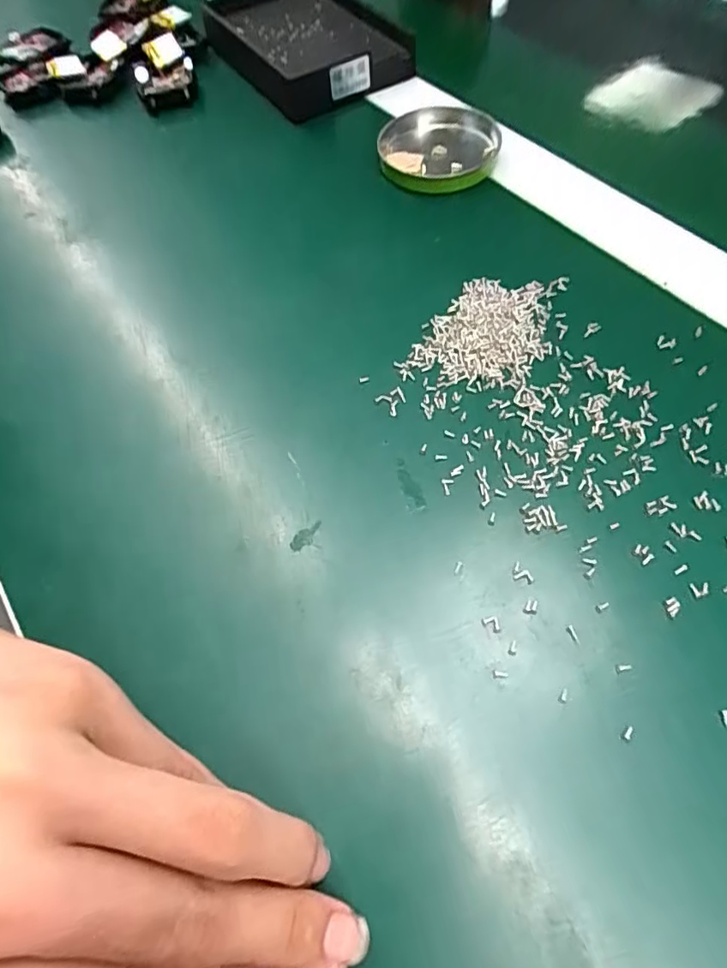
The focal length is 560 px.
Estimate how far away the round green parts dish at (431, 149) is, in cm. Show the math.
Endpoints: (376, 148), (500, 148)
True size ≈ 6.9 cm
Size in pixels = 500 − 376 = 124 px
Distance = focal length × true size / size in pixels = 560 × 6.9 / 124 = 31.2 cm
